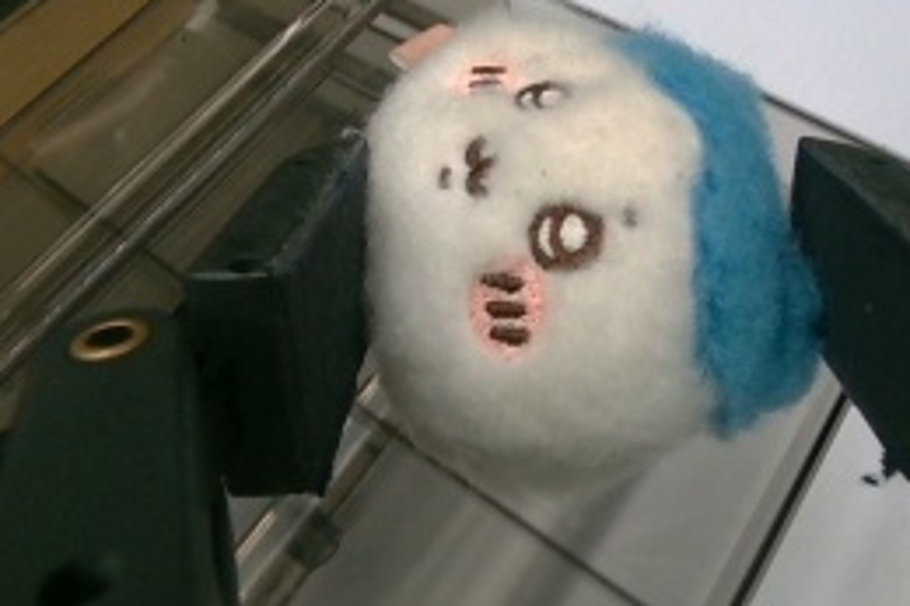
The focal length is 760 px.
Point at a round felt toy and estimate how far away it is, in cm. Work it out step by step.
Pixel: (586, 253)
Opposite edges: (593, 33), (593, 481)
Apparent size = 481 − 33 = 448 px
Actual size ≈ 5.8 cm
Depth = focal length × actual size / apparent size = 760 × 5.8 / 448 = 9.8 cm
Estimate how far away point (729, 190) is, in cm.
9.3
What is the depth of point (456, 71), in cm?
10.1
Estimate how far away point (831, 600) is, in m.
0.164
